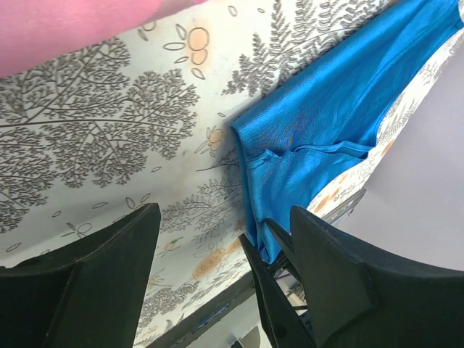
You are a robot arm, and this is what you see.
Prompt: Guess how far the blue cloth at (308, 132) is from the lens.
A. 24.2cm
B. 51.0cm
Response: A.

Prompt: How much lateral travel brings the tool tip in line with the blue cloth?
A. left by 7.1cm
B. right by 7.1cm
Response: B.

